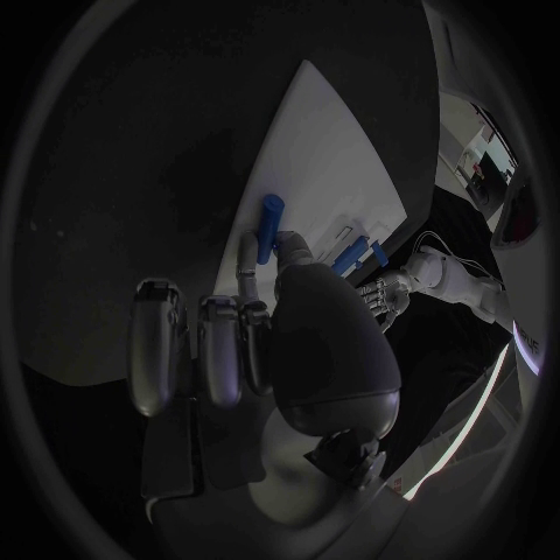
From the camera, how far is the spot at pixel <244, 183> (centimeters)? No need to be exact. Depth: 10 centimeters.
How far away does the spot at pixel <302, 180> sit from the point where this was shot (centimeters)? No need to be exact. Around 11 centimeters.
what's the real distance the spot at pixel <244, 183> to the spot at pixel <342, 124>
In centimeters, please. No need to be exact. About 8 centimeters.
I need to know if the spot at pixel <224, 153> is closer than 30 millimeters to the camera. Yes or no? no
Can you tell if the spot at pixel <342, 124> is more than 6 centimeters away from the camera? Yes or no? yes
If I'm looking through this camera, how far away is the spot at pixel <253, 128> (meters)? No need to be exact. It's about 0.07 meters away.
